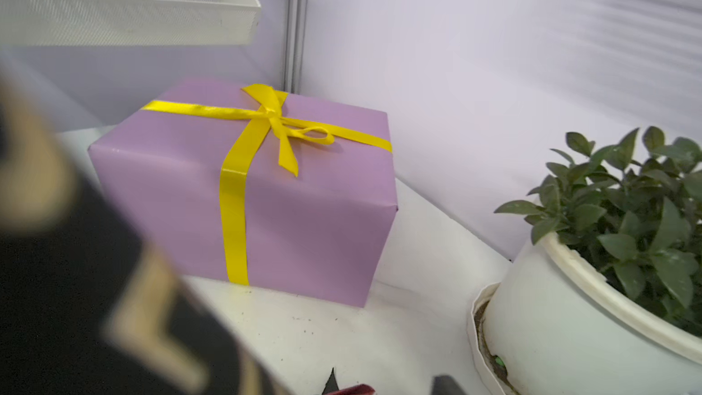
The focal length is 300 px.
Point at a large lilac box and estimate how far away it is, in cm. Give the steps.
Pixel: (249, 201)
Opposite edges: (89, 154), (396, 214)
Size in the image = √((396 − 89)² + (214 − 154)²) = 313 px
Actual size ≈ 23.6 cm
Distance from the camera = focal length × actual size ÷ size in the image = 300 × 23.6 ÷ 313 = 22.6 cm
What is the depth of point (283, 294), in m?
0.316
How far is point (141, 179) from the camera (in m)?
0.236
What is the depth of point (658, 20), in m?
0.279
